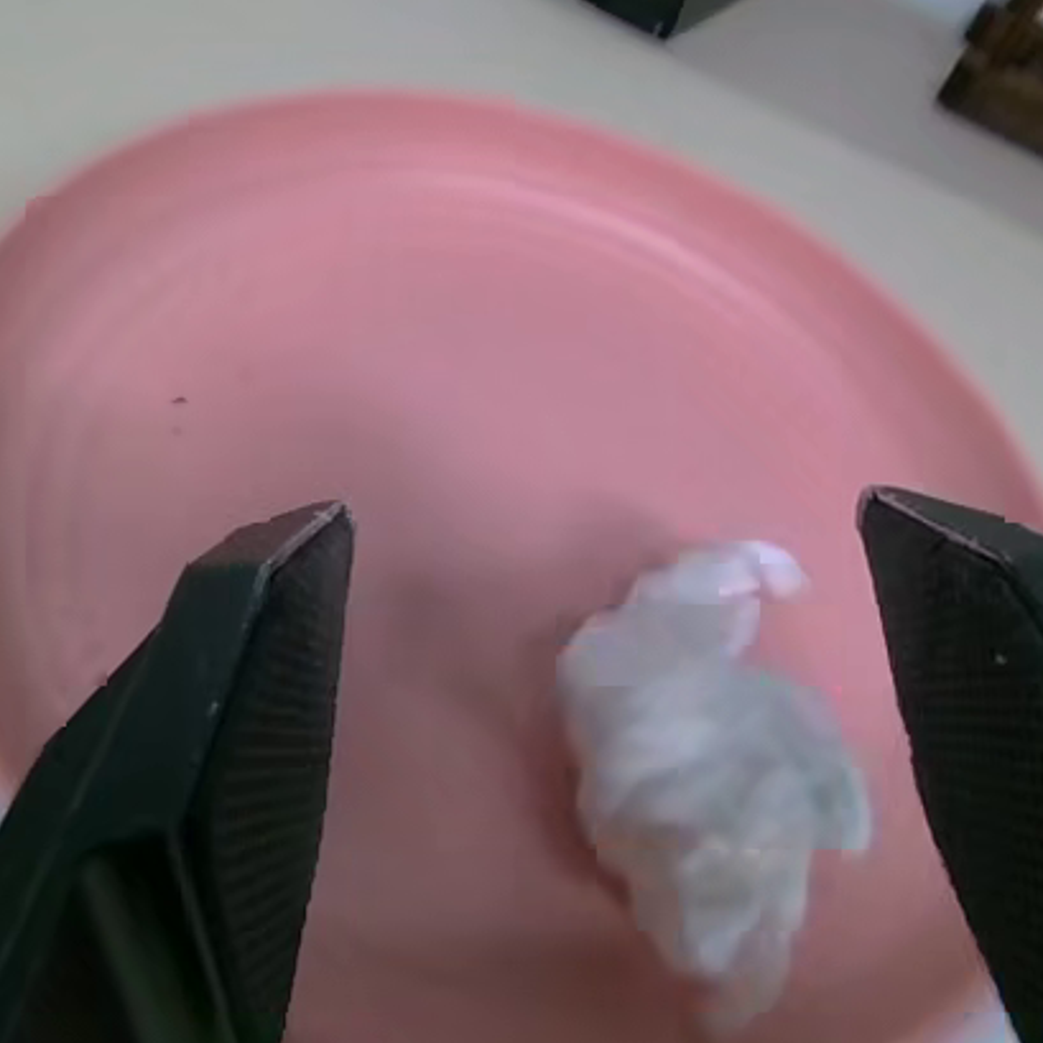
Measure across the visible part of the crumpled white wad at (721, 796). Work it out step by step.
Actual size: about 6.9 cm
Endpoints: (653, 568), (780, 994)
Apparent size = sqrt((780 - 653)^2 + (994 - 568)^2) = 445 px
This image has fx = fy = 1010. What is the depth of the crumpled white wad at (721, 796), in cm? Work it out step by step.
Depth = focal length * actual size / apparent size = 1010 * 6.9 / 445 = 15.7 cm
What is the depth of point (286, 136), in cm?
21.5
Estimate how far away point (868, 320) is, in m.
0.229
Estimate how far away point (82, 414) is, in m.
0.168
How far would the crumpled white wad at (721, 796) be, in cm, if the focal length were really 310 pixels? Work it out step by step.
Depth = focal length * actual size / apparent size = 310 * 6.9 / 445 = 4.8 cm
